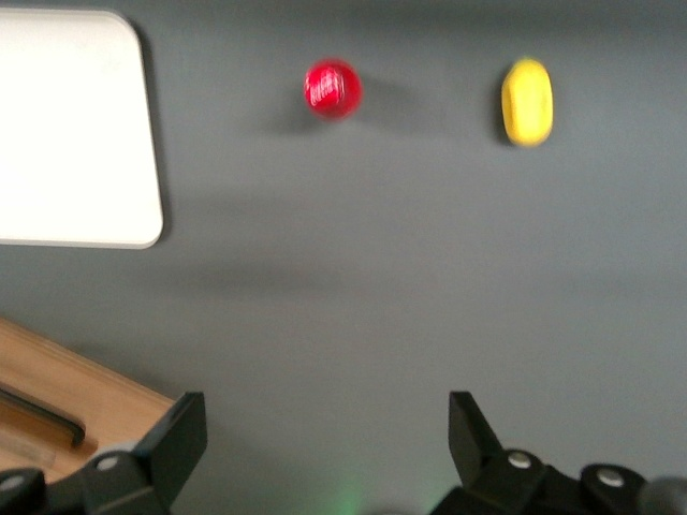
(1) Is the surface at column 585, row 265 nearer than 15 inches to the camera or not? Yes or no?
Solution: No.
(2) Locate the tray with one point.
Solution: column 75, row 140
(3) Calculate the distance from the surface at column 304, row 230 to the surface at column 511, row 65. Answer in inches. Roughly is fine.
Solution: 12
